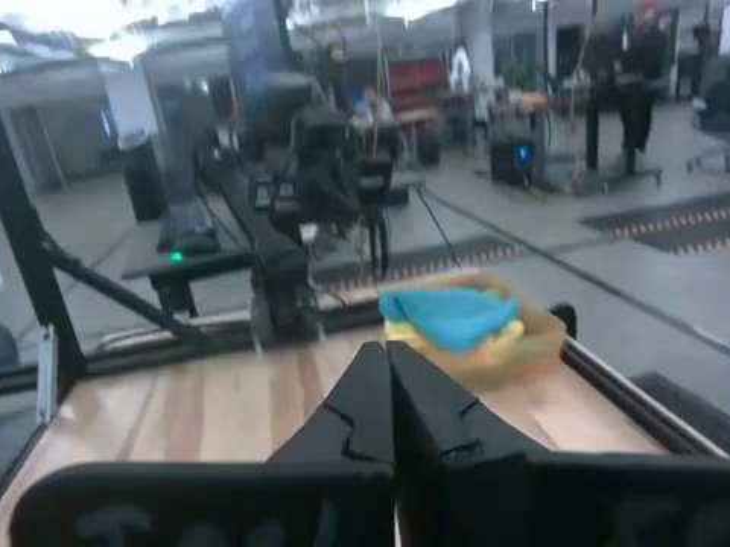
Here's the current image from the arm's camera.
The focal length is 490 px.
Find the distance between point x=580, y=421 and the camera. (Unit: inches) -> 22.4 inches
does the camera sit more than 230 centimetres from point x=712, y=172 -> yes
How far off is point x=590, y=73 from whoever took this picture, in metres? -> 4.484 metres
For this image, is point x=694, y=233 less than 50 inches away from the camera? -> no
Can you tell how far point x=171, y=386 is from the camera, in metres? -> 0.736 metres
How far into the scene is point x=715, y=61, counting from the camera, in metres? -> 4.485 metres
